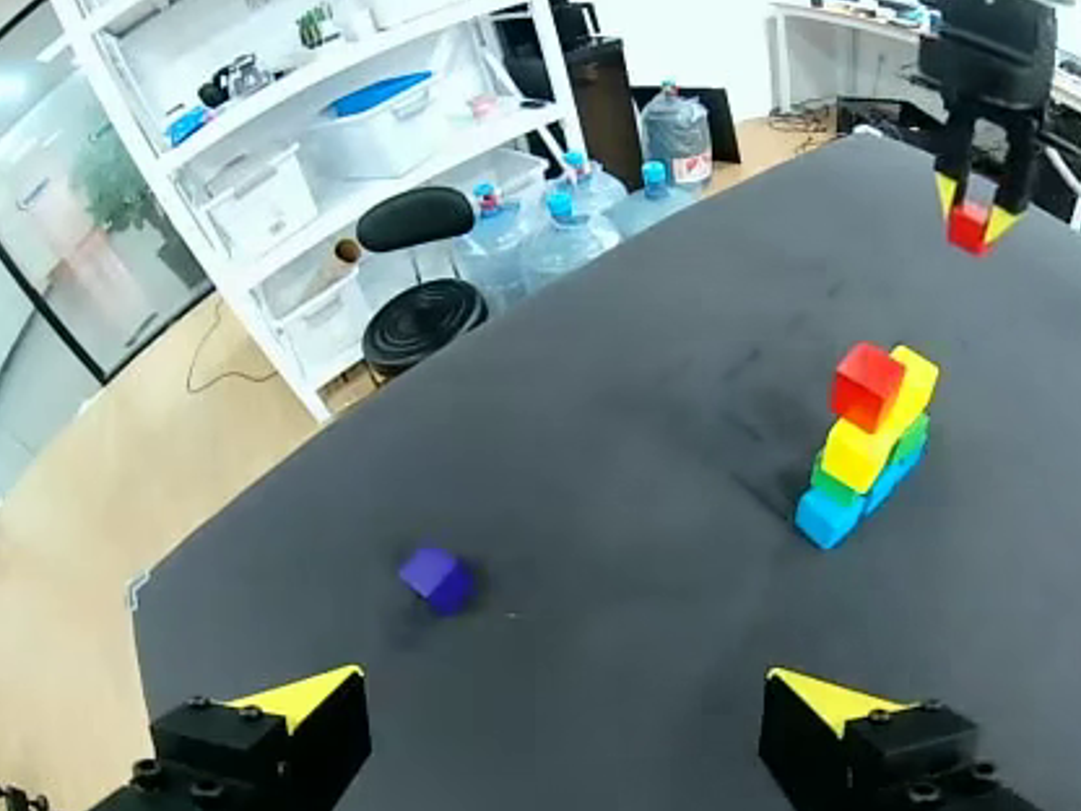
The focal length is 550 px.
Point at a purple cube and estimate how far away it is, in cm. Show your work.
Location: (435, 570)
Edges: (415, 553), (467, 605)
Span in pixels = √((467 − 415)² + (605 − 553)²) = 74 px
True span ≈ 4.7 cm
Distance from the camera = focal length × true span / span in pixels = 550 × 4.7 / 74 = 34.9 cm
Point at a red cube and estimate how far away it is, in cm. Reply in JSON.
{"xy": [866, 375], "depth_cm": 24.1}
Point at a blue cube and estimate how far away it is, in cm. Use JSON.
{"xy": [827, 518], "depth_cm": 29.9}
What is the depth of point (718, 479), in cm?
36.1
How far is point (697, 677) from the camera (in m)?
0.290
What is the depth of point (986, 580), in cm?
27.1
